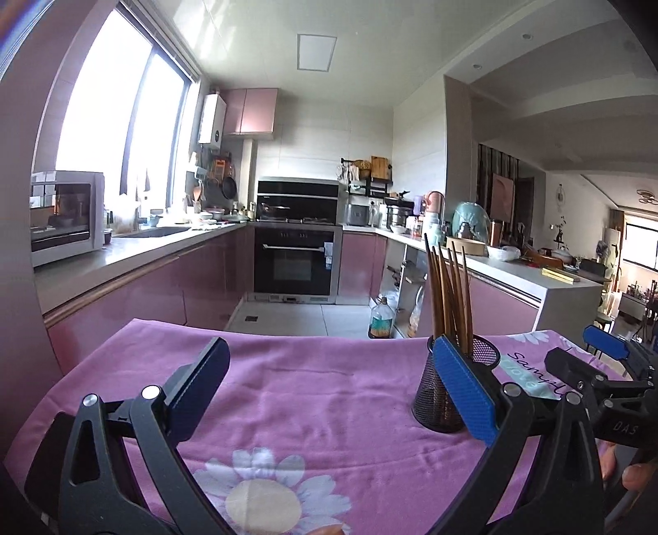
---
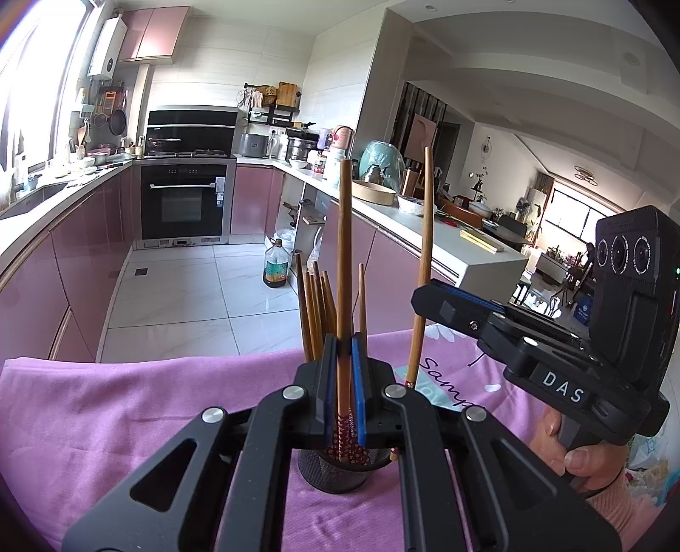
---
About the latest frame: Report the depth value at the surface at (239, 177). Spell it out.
one hundred ninety-six centimetres
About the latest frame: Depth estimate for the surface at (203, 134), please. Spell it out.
one hundred ninety centimetres
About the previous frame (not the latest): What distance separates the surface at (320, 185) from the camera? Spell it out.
two hundred sixty-four centimetres
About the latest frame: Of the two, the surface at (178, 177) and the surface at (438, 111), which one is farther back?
the surface at (438, 111)
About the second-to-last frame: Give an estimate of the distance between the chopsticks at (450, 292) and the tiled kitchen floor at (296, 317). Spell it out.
one hundred ninety-five centimetres
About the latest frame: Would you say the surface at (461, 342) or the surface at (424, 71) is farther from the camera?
the surface at (424, 71)
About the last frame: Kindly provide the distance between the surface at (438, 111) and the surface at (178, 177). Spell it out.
three hundred fifty-eight centimetres
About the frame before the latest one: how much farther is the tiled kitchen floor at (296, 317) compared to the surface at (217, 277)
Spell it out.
sixty-four centimetres
